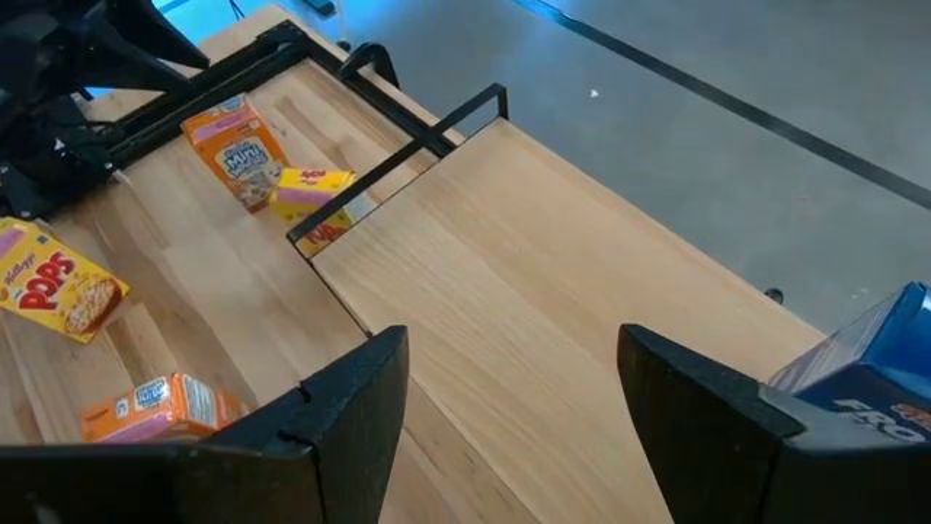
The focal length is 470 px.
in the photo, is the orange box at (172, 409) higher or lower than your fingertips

The orange box at (172, 409) is lower in the photo.

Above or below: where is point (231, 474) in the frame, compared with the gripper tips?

Point (231, 474) appears below the gripper tips in the frame.

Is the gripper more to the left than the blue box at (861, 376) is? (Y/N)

Y

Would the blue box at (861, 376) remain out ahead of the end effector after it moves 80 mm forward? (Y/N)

N

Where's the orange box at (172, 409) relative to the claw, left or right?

Going by the photo, left.

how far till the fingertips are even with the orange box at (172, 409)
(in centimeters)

Around 17.3 cm to go.

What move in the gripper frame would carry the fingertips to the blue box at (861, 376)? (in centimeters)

It's 12.1 cm to the right, 3.7 cm down and 4.0 cm forward in the gripper's frame.

